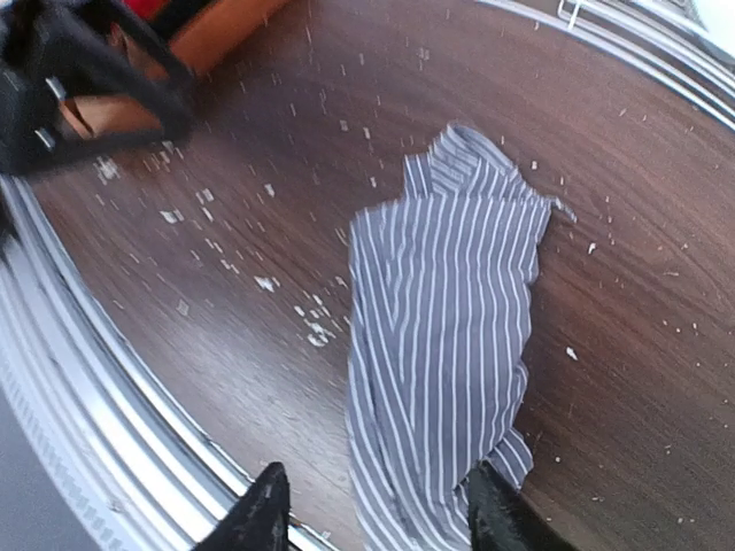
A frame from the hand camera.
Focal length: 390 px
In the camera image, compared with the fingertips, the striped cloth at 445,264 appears higher.
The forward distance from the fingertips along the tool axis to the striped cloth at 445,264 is 12.6 cm.
